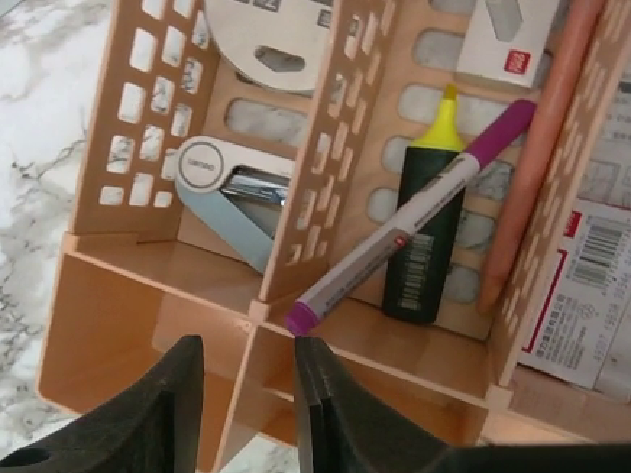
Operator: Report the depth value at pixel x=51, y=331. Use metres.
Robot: The z-distance from the camera to pixel x=51, y=331 is 0.21 metres.
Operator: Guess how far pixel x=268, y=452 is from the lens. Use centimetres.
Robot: The z-distance from the camera to pixel x=268, y=452 is 29 centimetres.
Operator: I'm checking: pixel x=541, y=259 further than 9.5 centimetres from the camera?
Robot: yes
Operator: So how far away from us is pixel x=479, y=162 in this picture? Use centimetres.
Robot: The range from the camera to pixel x=479, y=162 is 23 centimetres.
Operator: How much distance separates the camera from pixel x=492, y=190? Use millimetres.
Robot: From where the picture was taken, pixel x=492, y=190 is about 253 millimetres away.
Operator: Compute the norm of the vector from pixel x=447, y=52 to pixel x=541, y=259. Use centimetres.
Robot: The actual distance between pixel x=447, y=52 and pixel x=541, y=259 is close to 12 centimetres.
